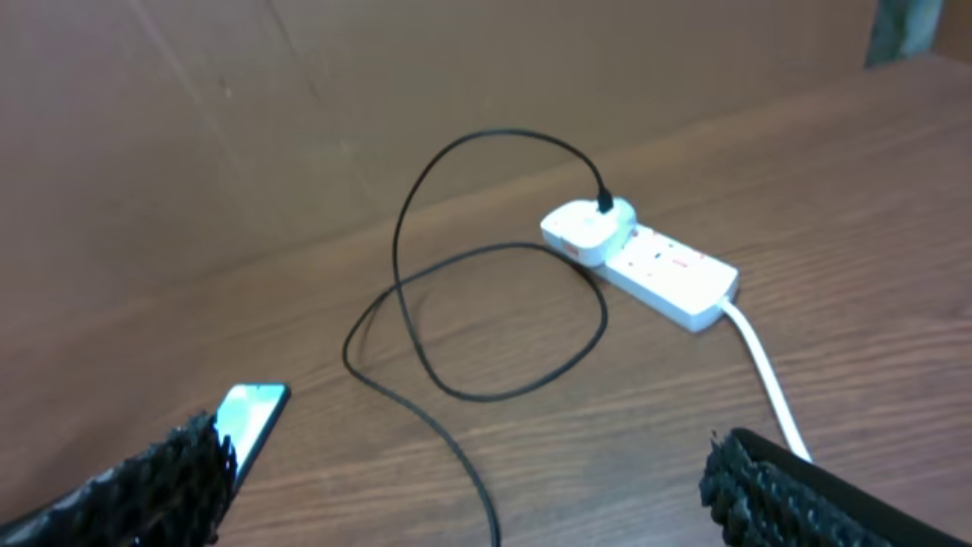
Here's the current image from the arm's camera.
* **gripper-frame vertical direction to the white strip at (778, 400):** Down.
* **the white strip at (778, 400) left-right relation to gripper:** Right.
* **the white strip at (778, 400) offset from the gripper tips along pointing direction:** 19.2 centimetres.
